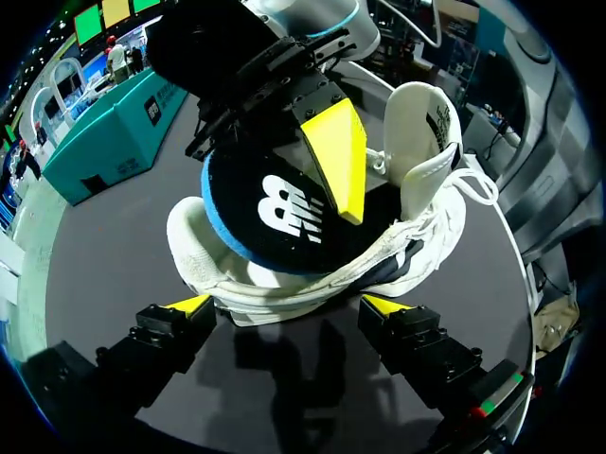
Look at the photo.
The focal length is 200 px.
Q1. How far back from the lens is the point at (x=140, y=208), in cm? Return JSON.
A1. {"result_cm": 23.5}

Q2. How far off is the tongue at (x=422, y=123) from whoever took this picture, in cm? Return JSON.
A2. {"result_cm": 8.1}

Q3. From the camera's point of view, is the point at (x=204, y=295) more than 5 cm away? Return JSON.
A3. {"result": true}

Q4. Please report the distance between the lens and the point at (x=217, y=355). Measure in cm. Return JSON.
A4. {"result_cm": 15.2}

